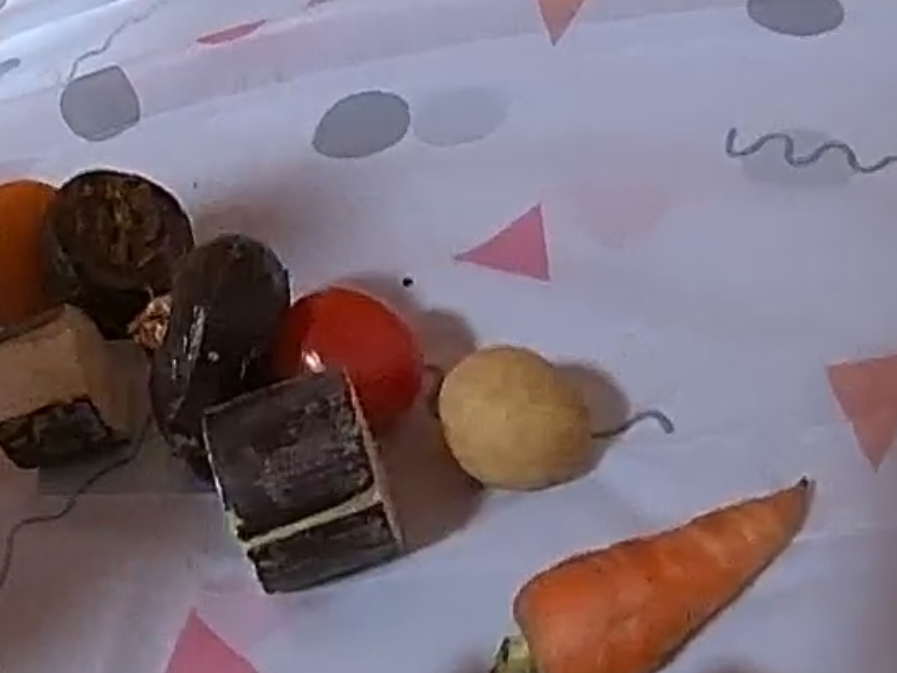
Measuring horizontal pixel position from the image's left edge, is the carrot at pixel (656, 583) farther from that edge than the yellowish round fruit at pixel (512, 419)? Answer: yes
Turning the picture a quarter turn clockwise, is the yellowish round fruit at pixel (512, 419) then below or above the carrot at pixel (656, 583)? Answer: above
